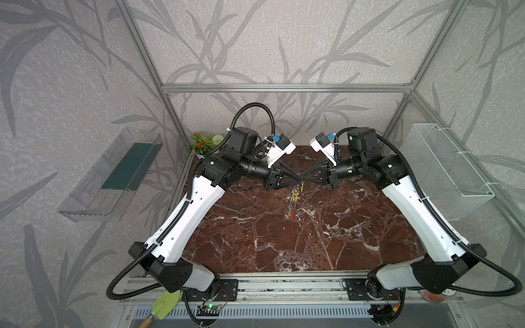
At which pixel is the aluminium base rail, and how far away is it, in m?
(300, 293), 0.744 m
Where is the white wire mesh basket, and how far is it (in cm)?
(451, 183), 63.0 cm
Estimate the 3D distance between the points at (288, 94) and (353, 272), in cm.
85.1
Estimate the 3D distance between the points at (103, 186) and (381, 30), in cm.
115.6
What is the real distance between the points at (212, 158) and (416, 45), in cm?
95.2
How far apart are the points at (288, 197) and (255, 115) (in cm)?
47.9
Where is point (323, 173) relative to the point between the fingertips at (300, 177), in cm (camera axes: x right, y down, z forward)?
6.4, -1.4, -2.6
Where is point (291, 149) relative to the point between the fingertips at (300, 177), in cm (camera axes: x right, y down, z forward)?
-3.1, -7.8, -6.1
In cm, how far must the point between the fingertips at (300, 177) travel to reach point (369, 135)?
21.5
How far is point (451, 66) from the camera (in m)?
0.778
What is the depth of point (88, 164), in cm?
61.3
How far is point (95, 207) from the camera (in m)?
0.615
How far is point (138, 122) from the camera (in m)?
0.841
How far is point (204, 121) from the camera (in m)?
1.125
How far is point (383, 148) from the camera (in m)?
1.250
